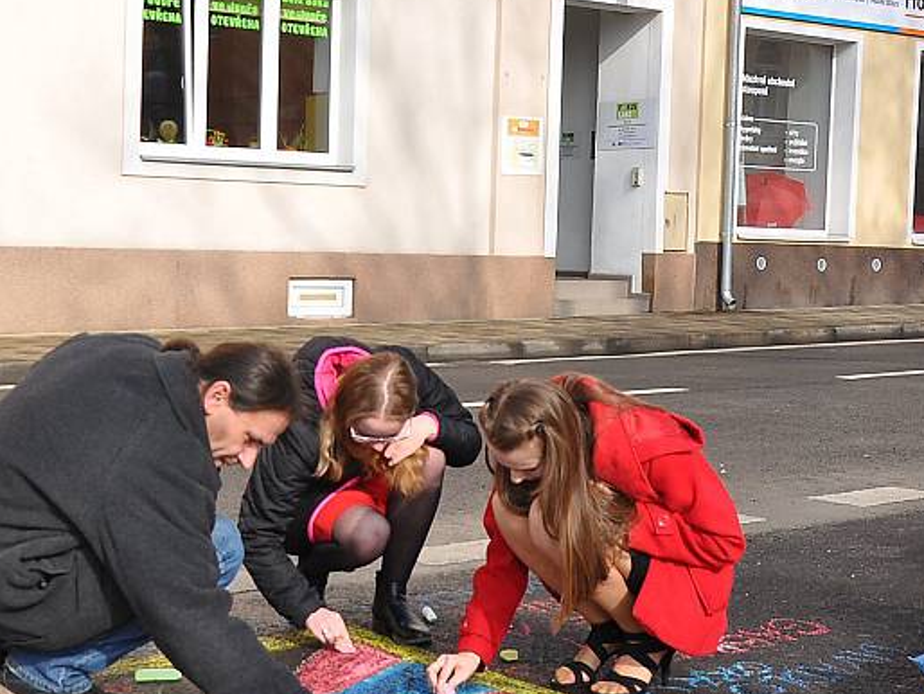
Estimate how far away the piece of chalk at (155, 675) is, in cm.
511.5
